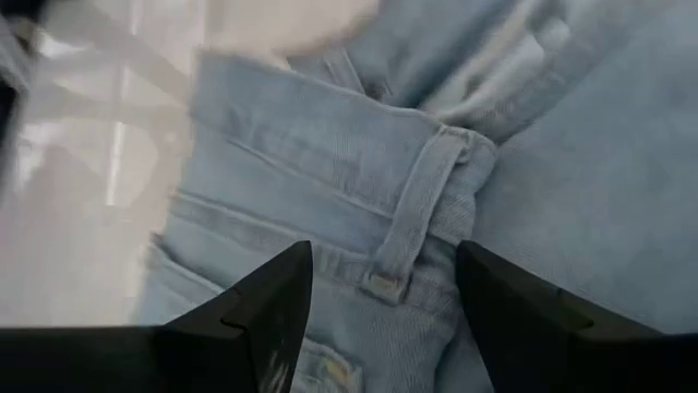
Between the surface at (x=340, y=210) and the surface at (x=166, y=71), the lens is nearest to the surface at (x=340, y=210).
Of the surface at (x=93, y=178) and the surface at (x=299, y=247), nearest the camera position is the surface at (x=299, y=247).
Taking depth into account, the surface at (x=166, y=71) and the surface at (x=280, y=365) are 0.306 m apart.
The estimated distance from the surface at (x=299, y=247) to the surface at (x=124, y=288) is 0.211 m.
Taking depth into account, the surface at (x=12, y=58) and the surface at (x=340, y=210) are 0.436 m apart.
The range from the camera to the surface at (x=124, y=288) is 0.244 m.
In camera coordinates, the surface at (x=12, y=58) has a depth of 0.356 m.
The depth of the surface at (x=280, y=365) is 0.074 m.
